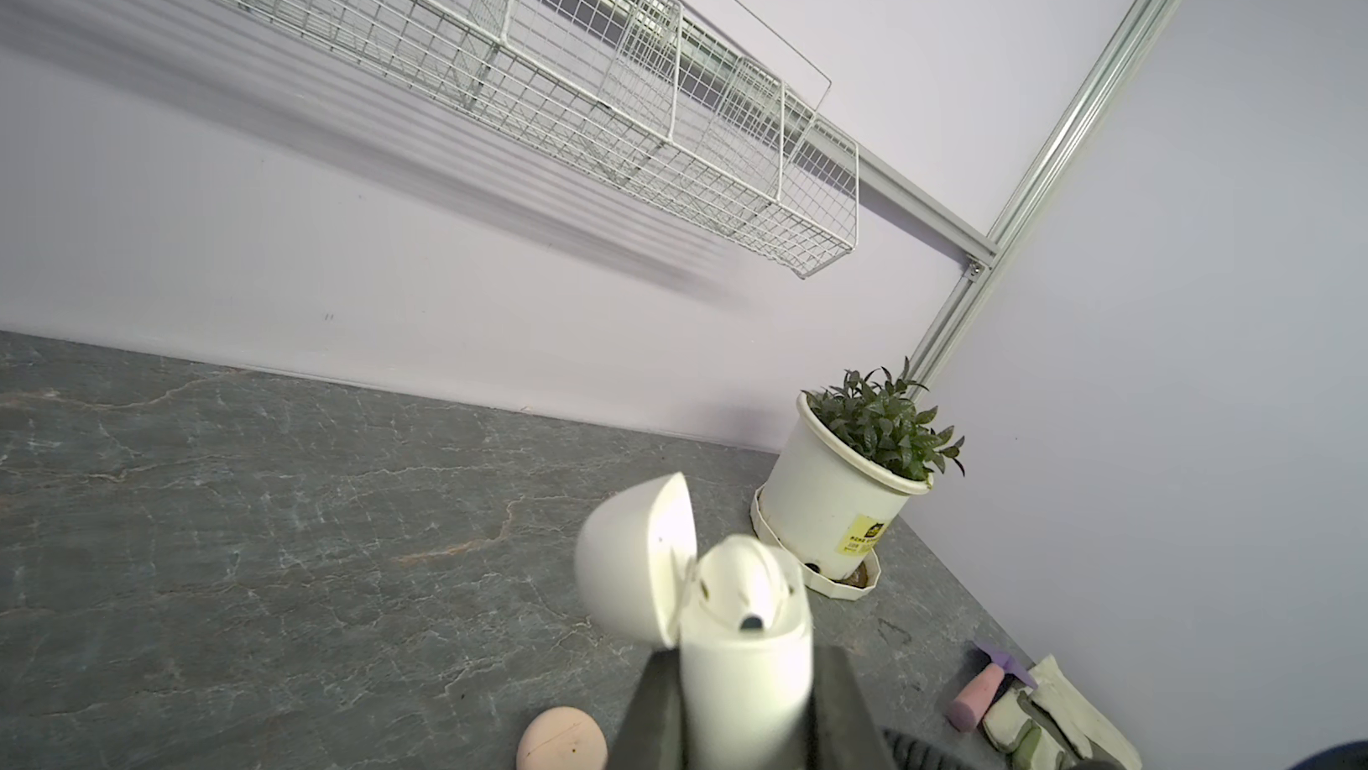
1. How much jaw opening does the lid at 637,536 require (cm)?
1.9 centimetres.
